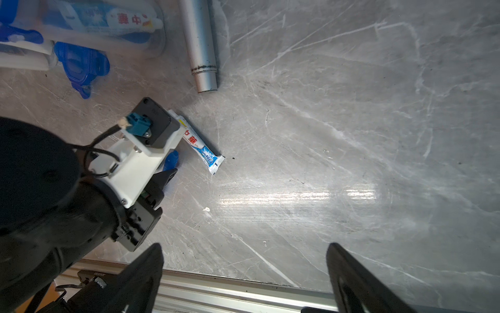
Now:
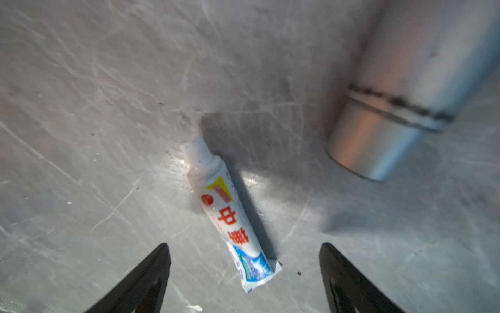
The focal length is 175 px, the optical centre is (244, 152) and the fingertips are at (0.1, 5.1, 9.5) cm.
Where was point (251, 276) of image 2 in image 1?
[208, 161]
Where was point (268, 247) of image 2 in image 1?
[215, 149]
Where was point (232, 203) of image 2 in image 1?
[186, 127]
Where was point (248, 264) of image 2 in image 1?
[202, 152]
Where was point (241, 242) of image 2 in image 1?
[194, 142]
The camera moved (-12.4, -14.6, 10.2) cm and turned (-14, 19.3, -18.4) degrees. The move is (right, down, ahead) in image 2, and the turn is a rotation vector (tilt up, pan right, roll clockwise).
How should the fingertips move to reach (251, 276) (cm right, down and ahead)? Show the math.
In image 1: (208, 161)
Lens distortion: small
With the camera's turn undone = (208, 161) rotated by (14, -19.3, 18.4) degrees = (144, 92)
Shift in y = 92 − 276 = -184 px
Pixels from centre = 92 − 152 = -60 px
Depth = (focal length × move down − pixels from centre × move ahead) / shift = (175 × (-14.6) − (-60) × 10.2) / (-184) = (-2555 − (-612)) / (-184) = -1943 / (-184) = 10.6 cm
Right of the camera ≈ 0.4 cm
Down from the camera ≈ 7.0 cm
Offset = (right, down, depth) − fingertips = (0.4, 7.0, 10.6) − (0.1, 5.1, 9.5) = (0.3, 1.9, 1.1) cm
Between the fingers? no
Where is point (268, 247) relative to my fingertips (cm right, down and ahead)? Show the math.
In image 1: (215, 149)
Lens distortion: small
With the camera's turn undone = (215, 149) rotated by (14, -19.3, 18.4) degrees = (157, 81)
Shift in y = 81 − 247 = -166 px
Pixels from centre = 81 − 152 = -71 px
Depth = (focal length × move down − pixels from centre × move ahead) / shift = (175 × (-14.6) − (-71) × 10.2) / (-166) = (-2555 − (-724.2)) / (-166) = -1830.8 / (-166) = 11.0 cm
Right of the camera ≈ 1.5 cm
Down from the camera ≈ 5.5 cm
Offset = (right, down, depth) − fingertips = (1.5, 5.5, 11.0) − (0.1, 5.1, 9.5) = (1.4, 0.4, 1.5) cm
Between the fingers? maybe
